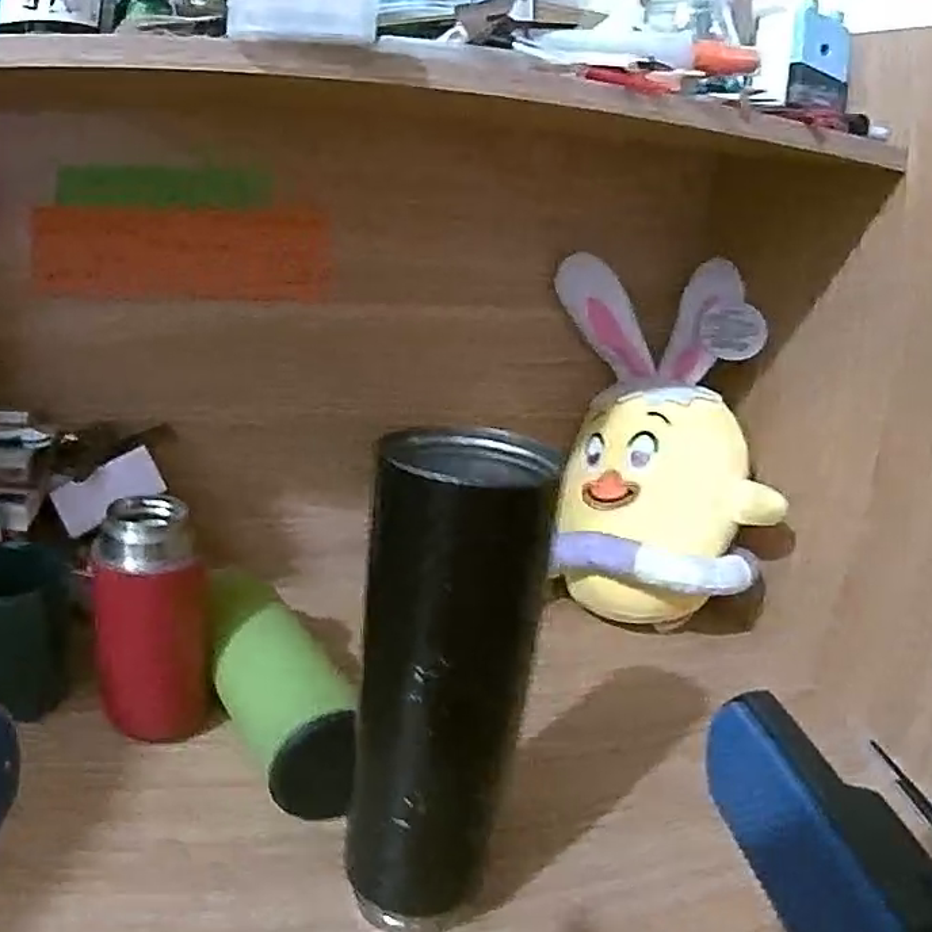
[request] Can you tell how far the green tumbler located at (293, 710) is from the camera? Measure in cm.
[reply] ~37.4 cm.
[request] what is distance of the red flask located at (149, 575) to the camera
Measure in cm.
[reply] ~39.5 cm.
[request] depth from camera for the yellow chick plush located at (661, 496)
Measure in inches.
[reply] ~21.3 in.
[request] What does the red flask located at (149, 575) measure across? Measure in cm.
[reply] ~5.8 cm.
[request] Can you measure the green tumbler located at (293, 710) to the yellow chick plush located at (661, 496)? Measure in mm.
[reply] ~303 mm.
